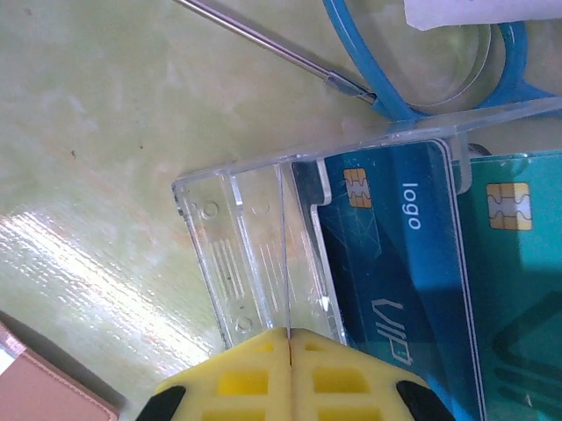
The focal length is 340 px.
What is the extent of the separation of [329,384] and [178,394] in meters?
0.031

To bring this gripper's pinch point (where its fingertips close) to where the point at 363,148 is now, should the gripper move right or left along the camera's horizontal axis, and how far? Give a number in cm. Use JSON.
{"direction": "right", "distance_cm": 1.9}

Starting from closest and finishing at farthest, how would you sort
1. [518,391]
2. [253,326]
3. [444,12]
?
1. [518,391]
2. [444,12]
3. [253,326]

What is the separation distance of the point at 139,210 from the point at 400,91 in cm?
13.4

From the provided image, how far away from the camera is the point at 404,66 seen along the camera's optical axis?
0.155m

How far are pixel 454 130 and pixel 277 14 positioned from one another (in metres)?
0.109

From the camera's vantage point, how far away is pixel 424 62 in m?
0.156

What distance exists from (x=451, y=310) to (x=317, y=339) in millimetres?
34

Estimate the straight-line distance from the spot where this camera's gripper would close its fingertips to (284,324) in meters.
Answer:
0.084

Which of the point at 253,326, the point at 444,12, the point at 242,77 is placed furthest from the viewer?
the point at 253,326

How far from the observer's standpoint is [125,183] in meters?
0.157

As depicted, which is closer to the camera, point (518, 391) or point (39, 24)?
point (518, 391)

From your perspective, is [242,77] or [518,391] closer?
[518,391]

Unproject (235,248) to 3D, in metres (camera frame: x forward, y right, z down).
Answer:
(0.166, -0.023, 0.018)

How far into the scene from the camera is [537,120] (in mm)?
165

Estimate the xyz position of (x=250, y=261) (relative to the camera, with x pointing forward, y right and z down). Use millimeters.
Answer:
(168, -16, 25)

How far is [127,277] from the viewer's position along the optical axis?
165mm

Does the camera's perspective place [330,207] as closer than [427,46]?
Yes

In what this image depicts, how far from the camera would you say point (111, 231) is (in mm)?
160

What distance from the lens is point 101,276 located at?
0.539 feet

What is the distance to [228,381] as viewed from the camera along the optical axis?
2.81 inches

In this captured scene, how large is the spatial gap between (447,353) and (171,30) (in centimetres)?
15.7

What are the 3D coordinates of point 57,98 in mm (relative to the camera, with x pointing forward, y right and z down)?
(147, -98, -49)

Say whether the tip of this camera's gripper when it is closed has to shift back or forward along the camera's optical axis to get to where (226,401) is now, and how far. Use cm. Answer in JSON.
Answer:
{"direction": "back", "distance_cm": 3.4}

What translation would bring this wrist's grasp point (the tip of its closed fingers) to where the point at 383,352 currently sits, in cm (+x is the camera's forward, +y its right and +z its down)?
(1.5, 3.0, 0.8)

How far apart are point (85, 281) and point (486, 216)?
0.170 metres

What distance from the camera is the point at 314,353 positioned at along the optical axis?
0.075 m
